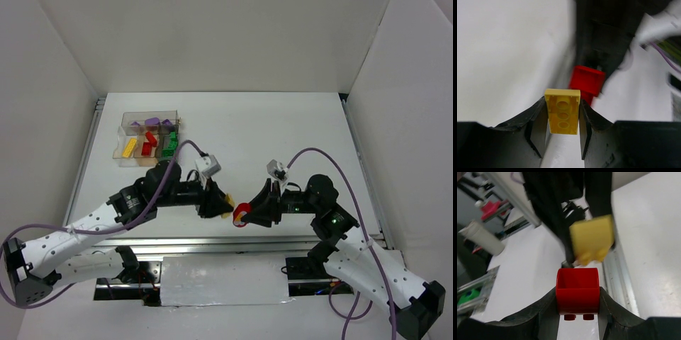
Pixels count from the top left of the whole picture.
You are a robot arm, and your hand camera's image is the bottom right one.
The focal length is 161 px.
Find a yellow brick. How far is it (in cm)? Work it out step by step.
Position in the image: (592, 239)
Edge pixels: (589, 220), (598, 261)
Size in pixels = sqrt((598 - 589)**2 + (261 - 220)**2) = 42 px
Real size ~ 3.7 cm
Depth = focal length * real size / size in pixels = 161 * 3.7 / 42 = 14.2 cm
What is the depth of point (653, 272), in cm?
39.2
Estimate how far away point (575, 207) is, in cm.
45.6
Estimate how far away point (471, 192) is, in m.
1.199
